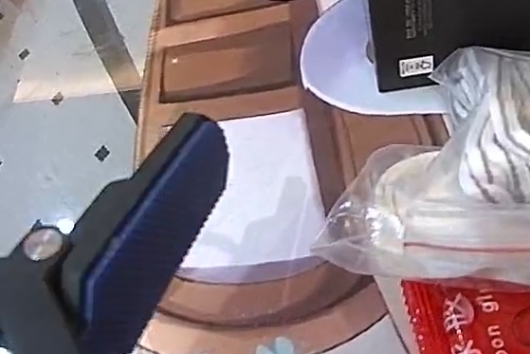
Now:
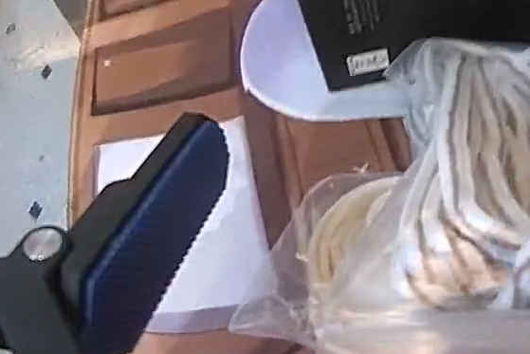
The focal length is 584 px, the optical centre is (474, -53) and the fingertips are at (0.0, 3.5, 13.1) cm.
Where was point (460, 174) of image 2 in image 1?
[509, 118]
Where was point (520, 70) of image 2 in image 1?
out of view
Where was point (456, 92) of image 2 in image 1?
[499, 76]
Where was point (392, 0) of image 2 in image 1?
[443, 12]
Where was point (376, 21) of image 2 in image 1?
[430, 28]
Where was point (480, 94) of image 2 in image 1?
[517, 81]
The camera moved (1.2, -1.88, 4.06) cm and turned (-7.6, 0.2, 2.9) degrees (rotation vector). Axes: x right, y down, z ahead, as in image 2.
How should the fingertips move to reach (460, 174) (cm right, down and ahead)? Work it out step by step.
Same point in image 1: (509, 118)
Lens distortion: significant, but it mostly cancels in the depth
Without the rotation = (509, 118) rotated by (7.6, -0.2, -2.9) degrees = (512, 35)
Parallax in y = 35 − 174 = -139 px
Pixels from centre = 35 − (-53) = 88 px
Depth = (focal length × move down − pixels from centre × move ahead) ÷ parallax = (584 × (-1.88) − 88 × 4.06) ÷ (-139) = (-1097.92 − 357.28) ÷ (-139) = -1455.2 ÷ (-139) = 10.5 cm
Right of the camera ≈ -0.3 cm
Down from the camera ≈ 4.3 cm
From the fingertips = (right, down, depth) − fingertips = (-0.3, 4.3, 10.5) − (0.0, 3.5, 13.1) = (-0.3, 0.8, -2.6) cm
Between the fingers? maybe
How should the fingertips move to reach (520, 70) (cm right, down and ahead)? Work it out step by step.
Same point in image 1: out of view, so can't triangulate
Estimated depth ≈ 14.5 cm
Right of the camera = (x − centre x) × depth ÷ focal length = (520 − 474) × 14.5 ÷ 584 = 1.1 cm
Down from the camera = (y − centre y) × depth ÷ focal length = (70 − (-53)) × 14.5 ÷ 584 = 3.1 cm
From the fingertips = (right, down, depth) − fingertips = (1.1, 3.1, 14.5) − (0.0, 3.5, 13.1) = (1.1, -0.4, 1.4) cm
Between the fingers? maybe
